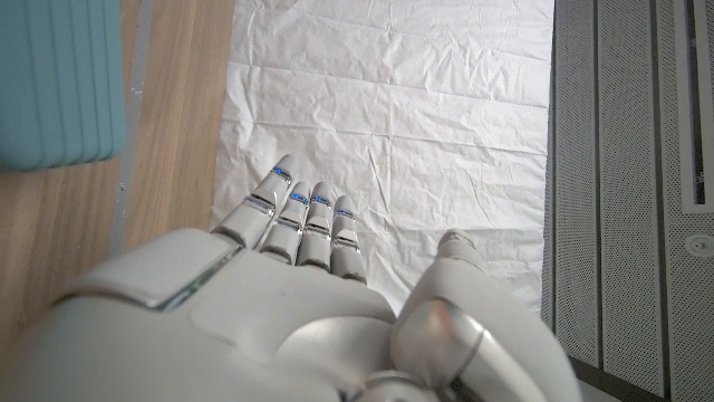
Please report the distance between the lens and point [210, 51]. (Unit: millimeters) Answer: Approx. 397 mm.
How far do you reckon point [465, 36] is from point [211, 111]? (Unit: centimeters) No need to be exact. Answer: Approx. 63 cm.
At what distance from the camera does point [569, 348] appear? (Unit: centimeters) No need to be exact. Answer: Approx. 123 cm.
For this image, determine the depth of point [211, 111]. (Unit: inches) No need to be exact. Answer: Approx. 17 in.
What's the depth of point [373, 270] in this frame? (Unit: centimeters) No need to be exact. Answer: Approx. 55 cm.
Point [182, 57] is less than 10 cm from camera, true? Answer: No.
